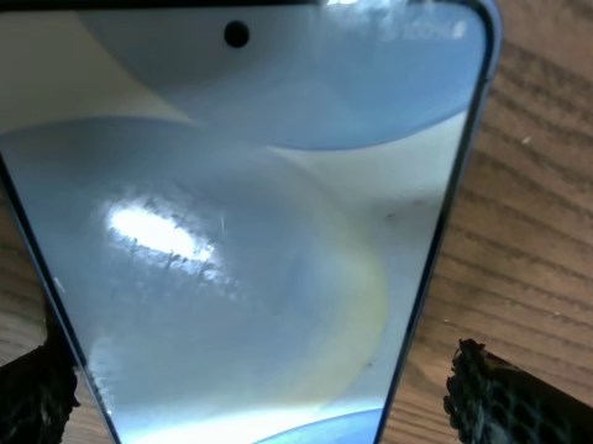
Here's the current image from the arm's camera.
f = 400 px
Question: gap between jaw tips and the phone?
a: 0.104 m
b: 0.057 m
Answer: b: 0.057 m

